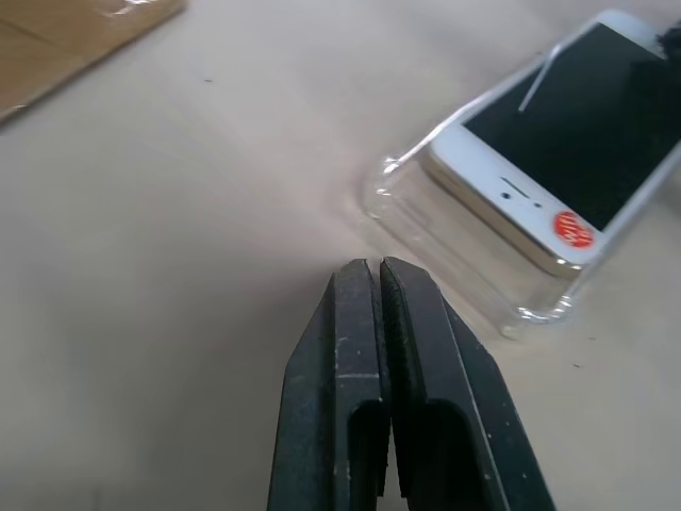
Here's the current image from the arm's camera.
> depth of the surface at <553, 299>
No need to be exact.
The surface at <553, 299> sits about 0.11 m away.
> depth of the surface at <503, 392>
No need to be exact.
The surface at <503, 392> sits about 0.06 m away.
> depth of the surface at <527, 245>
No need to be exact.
The surface at <527, 245> sits about 0.11 m away.
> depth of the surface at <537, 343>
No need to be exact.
The surface at <537, 343> sits about 0.10 m away.
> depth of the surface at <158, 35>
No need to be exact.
The surface at <158, 35> sits about 0.14 m away.
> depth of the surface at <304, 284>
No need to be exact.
The surface at <304, 284> sits about 0.10 m away.
